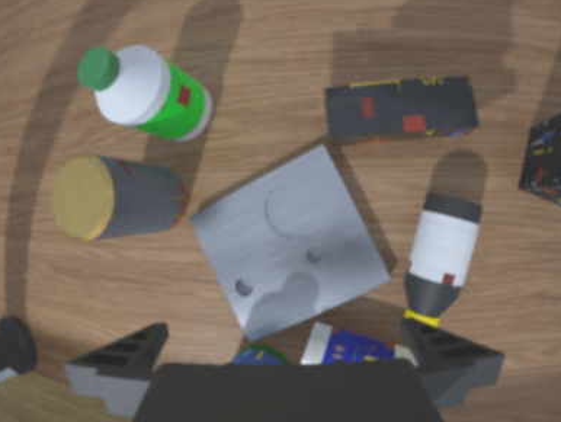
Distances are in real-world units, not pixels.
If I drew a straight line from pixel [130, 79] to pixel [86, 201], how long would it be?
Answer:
9.2 cm
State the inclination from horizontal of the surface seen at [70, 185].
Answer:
0°
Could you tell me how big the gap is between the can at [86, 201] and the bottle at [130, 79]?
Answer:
2.7 cm
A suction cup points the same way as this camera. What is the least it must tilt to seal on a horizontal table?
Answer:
12°
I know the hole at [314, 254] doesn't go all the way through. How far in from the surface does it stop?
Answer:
0.6 cm
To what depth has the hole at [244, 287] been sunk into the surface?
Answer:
0.9 cm
